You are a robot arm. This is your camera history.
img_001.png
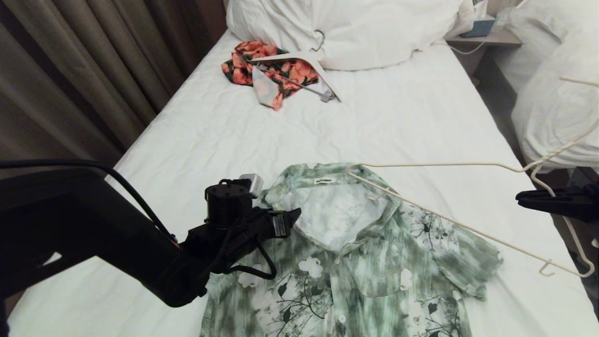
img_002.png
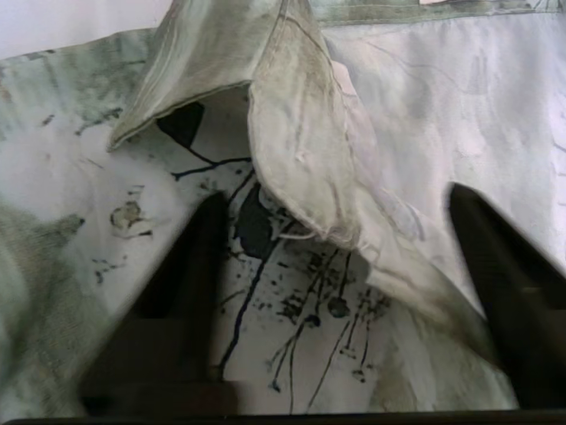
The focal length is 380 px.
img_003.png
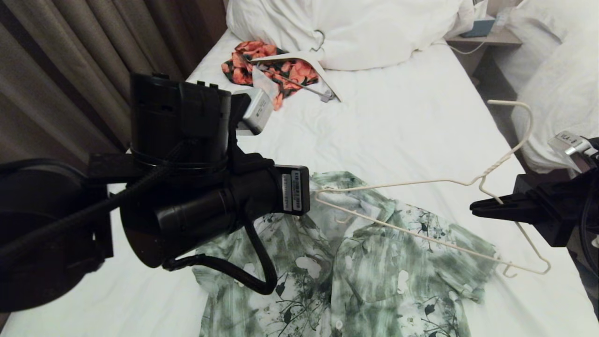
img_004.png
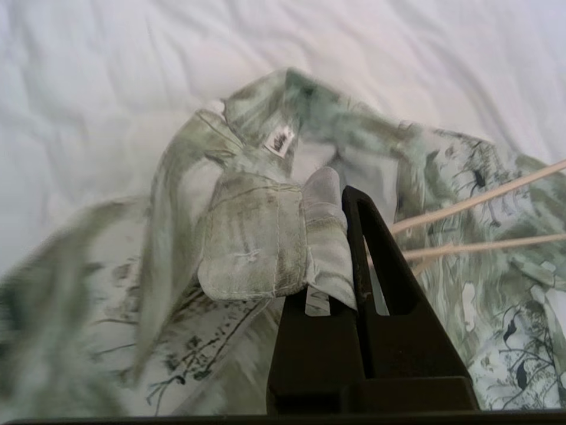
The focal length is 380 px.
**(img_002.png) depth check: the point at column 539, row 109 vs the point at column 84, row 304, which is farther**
The point at column 539, row 109.

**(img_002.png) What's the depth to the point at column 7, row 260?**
4.3 inches.

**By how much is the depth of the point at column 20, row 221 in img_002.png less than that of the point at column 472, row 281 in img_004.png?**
9.3 inches.

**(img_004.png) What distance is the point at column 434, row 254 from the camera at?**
13.6 inches.

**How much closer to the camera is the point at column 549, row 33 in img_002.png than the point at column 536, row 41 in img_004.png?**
11.4 inches.

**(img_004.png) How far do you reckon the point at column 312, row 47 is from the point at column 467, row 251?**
9.8 inches.

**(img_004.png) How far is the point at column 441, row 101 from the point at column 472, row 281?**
7.5 inches.

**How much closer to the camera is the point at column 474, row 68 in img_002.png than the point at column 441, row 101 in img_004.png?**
9.7 inches.

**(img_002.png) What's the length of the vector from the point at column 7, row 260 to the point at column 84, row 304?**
0.9 inches.

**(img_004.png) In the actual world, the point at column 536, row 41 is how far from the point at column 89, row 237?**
21.1 inches.

